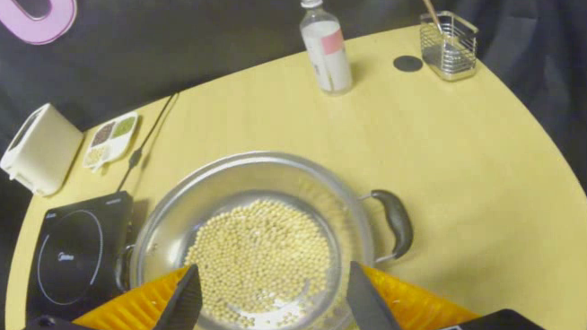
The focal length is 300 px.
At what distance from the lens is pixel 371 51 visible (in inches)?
20.55

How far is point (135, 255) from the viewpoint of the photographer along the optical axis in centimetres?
29.4

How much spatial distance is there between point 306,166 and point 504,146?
280 millimetres

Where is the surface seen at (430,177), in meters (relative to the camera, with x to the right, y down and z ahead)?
(0.171, 0.018, 0.331)

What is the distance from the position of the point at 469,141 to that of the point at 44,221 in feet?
2.49

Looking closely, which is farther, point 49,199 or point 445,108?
point 49,199

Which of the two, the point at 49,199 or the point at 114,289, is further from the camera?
the point at 49,199

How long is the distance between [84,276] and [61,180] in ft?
1.31

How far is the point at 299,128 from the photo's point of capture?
448mm

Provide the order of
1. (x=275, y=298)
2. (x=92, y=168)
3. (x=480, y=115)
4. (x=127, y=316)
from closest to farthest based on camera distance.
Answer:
(x=127, y=316)
(x=275, y=298)
(x=480, y=115)
(x=92, y=168)

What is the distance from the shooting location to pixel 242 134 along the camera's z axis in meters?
0.47

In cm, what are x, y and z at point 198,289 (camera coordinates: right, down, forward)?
(-4.8, 7.5, 13.3)

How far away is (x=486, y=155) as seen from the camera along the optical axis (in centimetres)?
32.2

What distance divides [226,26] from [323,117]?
292 millimetres

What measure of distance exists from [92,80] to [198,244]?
49.9 centimetres

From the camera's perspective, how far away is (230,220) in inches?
14.42

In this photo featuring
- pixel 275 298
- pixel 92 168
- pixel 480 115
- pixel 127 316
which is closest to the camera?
pixel 127 316

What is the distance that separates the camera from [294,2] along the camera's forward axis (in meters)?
0.47

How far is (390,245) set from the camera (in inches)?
11.69

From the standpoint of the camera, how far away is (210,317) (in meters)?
0.29

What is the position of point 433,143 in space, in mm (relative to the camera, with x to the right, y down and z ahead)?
(192, -30, 358)

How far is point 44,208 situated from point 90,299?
452 mm
